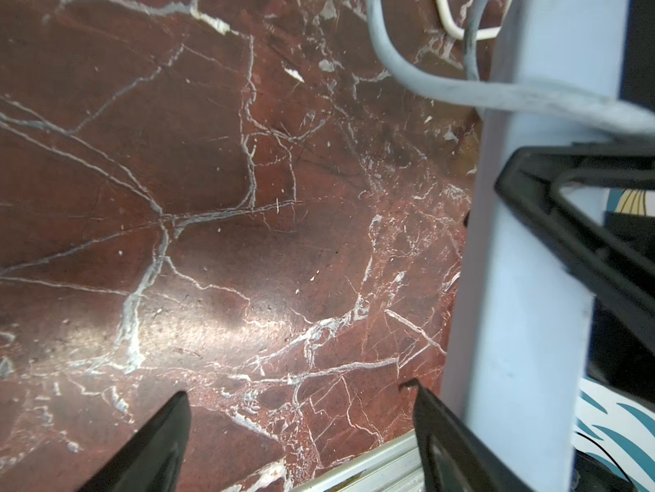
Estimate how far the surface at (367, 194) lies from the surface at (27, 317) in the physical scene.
about 21.8 cm
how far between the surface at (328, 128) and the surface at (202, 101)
about 8.8 cm
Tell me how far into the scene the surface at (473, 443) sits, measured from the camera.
about 7.3 cm
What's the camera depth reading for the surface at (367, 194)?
about 23.1 cm
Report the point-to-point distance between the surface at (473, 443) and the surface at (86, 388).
about 17.3 cm
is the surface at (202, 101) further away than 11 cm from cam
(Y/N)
Y
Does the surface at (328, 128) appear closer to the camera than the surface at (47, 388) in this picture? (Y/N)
N
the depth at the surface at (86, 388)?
about 13.1 cm
